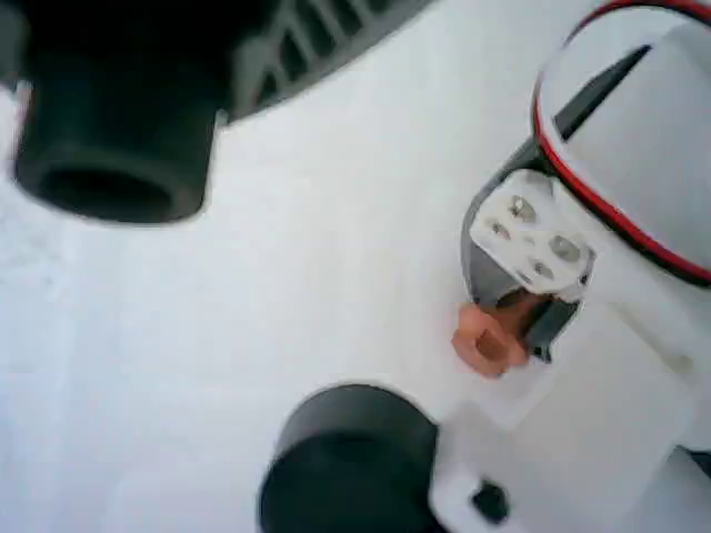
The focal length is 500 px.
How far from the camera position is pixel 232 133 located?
27.2cm

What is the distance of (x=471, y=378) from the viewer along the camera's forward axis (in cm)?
27.6

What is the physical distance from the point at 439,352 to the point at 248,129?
160mm

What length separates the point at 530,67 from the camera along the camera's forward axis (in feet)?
0.877

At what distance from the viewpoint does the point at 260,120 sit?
0.887 ft

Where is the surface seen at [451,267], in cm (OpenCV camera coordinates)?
(4.6, 0.0, 27.3)

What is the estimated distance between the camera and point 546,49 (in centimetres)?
26.7

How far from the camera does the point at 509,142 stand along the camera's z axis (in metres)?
0.268

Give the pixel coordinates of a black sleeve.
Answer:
(111,144)

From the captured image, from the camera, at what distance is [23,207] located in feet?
0.898

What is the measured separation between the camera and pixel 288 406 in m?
0.279

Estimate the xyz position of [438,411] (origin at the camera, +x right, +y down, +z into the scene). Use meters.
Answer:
(0.039, 0.080, 0.277)
